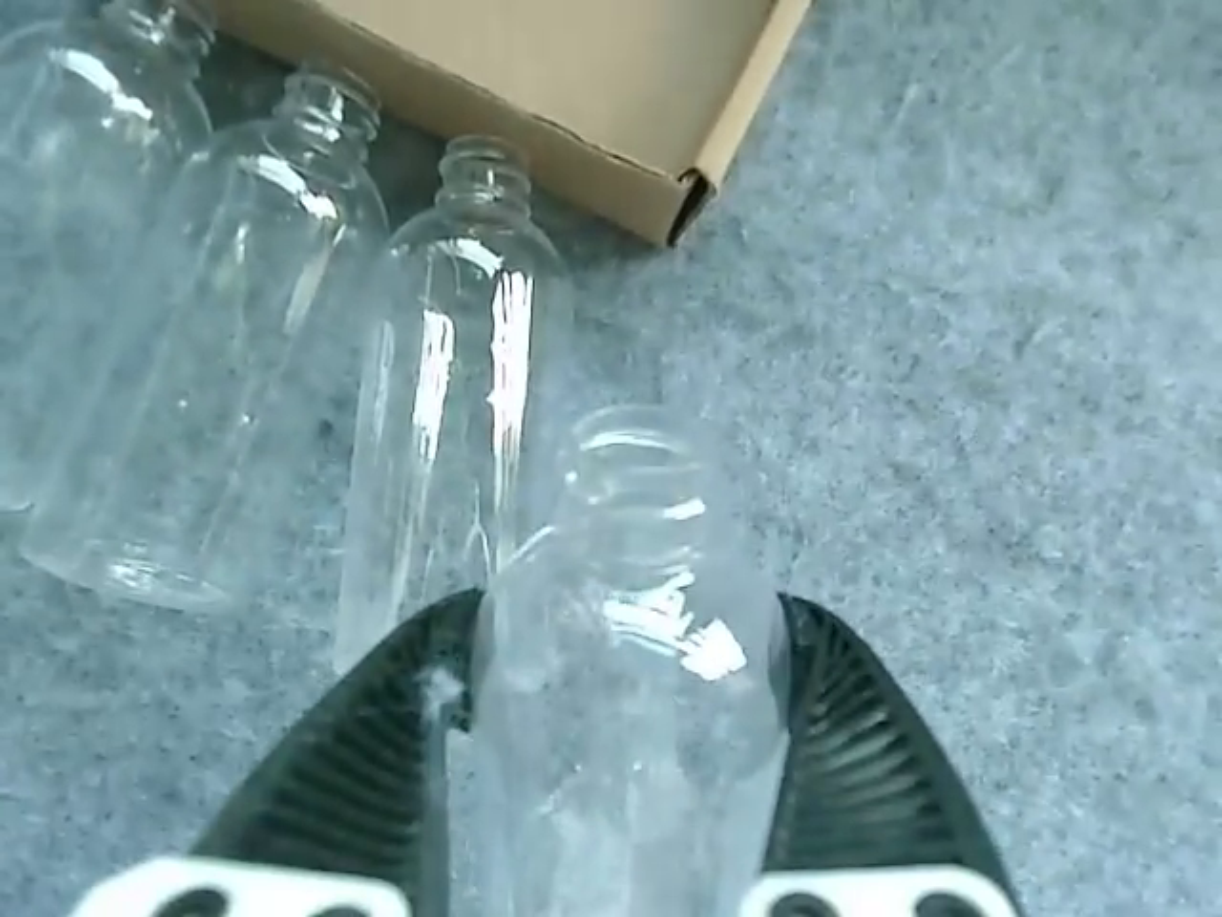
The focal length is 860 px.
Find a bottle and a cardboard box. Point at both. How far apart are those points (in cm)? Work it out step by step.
Bottle: pixel (184, 467), depth ≈ 18.5 cm
Cardboard box: pixel (625, 96), depth ≈ 20.2 cm
Gap across the image ≈ 12.8 cm
Depth gap = 20.2 − 18.5 = 1.7 cm
Total distance = √(gap across the image² + depth gap²) = √(12.8² + 1.7²) = 12.9 cm
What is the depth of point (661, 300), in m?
0.200
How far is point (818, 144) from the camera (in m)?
0.208
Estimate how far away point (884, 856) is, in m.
0.078
